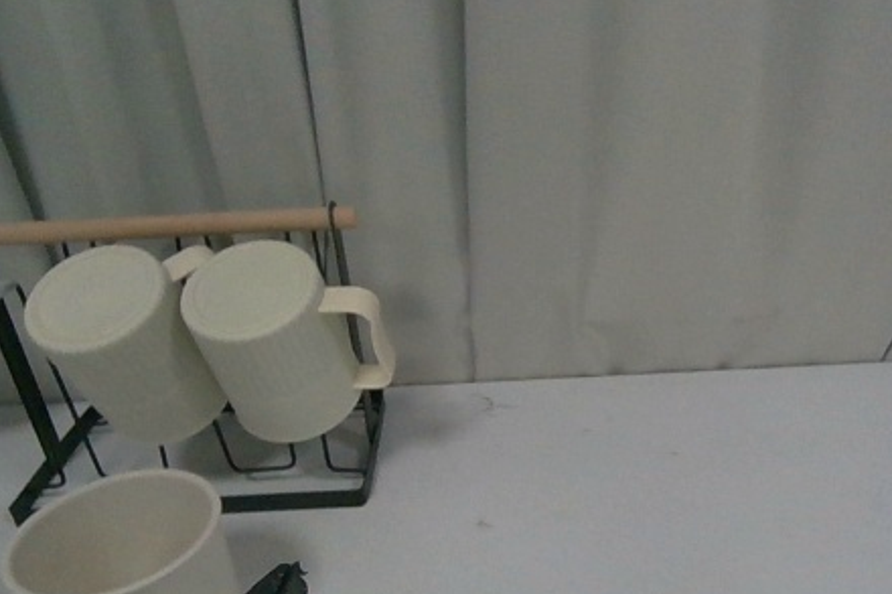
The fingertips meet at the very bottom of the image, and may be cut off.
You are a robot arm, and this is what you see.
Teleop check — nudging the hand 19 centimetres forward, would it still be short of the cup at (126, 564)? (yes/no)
Yes

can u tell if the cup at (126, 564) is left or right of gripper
Left

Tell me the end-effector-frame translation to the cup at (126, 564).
Left by 22.6 centimetres, down by 22.5 centimetres, forward by 24.4 centimetres

